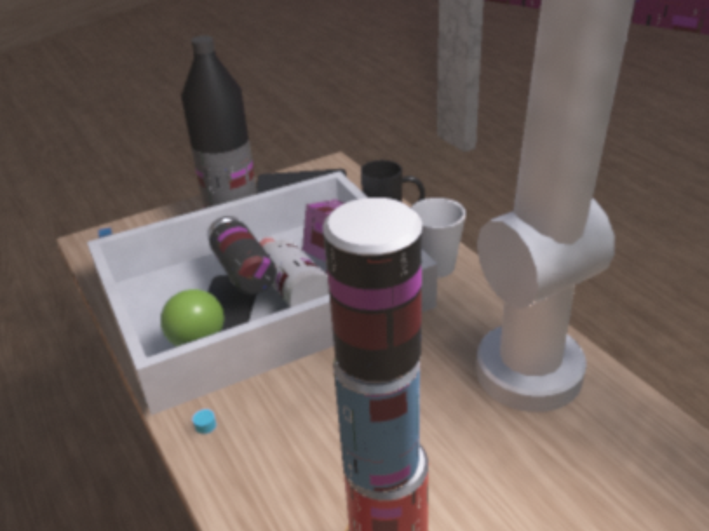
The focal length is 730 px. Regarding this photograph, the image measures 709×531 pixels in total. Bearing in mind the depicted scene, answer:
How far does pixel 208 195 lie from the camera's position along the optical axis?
114.0 cm

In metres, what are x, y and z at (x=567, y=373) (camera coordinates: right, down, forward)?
(0.251, 0.128, 0.850)

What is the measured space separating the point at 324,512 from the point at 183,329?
11.55 inches

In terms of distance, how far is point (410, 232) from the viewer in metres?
0.470

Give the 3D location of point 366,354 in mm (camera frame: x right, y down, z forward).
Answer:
(9, 62, 511)

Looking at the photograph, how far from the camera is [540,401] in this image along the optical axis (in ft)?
2.735

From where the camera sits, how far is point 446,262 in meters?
1.054

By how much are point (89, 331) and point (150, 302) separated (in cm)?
112.5

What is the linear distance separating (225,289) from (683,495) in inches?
25.48

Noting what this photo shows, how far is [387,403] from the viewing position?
535 mm

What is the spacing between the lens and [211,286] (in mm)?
1065

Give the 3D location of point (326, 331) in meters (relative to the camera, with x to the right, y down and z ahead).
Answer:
(-0.036, 0.085, 0.944)

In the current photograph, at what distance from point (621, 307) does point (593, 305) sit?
0.255 ft

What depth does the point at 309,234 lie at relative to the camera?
1035mm

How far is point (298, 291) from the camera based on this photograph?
0.949 meters

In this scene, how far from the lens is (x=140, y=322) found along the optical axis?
3.345ft
